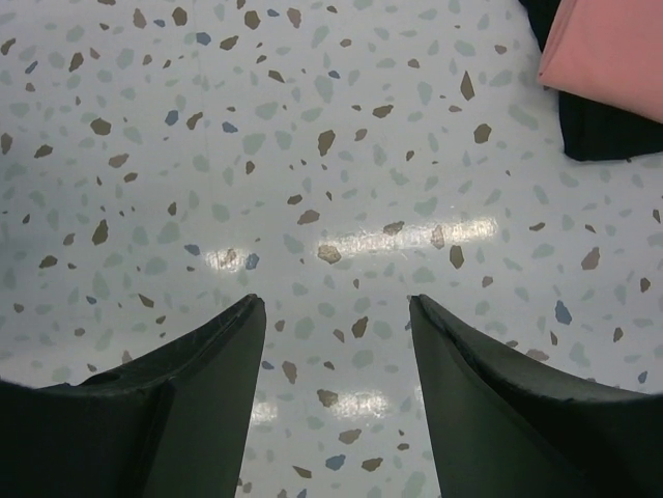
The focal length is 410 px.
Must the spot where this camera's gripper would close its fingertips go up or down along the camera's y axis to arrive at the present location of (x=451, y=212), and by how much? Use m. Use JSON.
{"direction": "up", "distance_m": 0.056}

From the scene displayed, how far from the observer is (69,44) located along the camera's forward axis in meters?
0.394

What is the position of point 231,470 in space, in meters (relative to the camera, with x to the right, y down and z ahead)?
(-0.029, 0.057, 0.107)

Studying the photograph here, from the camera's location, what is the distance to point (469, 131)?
365 mm

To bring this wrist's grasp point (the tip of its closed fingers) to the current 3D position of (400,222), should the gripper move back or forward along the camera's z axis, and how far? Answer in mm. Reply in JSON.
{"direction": "forward", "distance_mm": 216}

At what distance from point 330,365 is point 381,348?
4.8 centimetres

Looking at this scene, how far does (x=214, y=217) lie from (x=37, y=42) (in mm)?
253

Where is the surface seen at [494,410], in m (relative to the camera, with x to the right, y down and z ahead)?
(0.027, 0.027, 0.070)

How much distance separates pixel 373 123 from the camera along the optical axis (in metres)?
0.371

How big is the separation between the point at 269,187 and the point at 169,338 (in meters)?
0.167

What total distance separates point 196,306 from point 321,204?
0.148 meters

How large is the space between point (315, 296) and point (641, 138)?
0.305 meters

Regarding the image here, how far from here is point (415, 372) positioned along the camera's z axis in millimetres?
358

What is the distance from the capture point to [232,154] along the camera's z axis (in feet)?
1.241

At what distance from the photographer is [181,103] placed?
0.384m

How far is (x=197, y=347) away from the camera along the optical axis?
0.094 m

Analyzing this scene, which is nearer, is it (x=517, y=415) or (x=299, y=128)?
(x=517, y=415)

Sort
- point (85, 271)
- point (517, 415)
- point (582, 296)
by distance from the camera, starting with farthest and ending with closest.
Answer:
point (85, 271) → point (582, 296) → point (517, 415)

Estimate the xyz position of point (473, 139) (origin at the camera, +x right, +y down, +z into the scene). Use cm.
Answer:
(12.0, -10.4, 36.4)

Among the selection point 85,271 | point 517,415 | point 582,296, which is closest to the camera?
point 517,415

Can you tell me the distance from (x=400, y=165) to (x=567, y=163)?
0.147 m

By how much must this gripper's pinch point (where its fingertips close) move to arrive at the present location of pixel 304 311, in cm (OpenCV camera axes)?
(-3.1, 3.3, 21.8)

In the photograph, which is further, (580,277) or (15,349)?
(15,349)

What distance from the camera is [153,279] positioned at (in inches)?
14.87

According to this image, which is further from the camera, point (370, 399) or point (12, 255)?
point (12, 255)

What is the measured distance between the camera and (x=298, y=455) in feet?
1.185

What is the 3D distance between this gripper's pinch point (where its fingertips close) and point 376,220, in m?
0.225
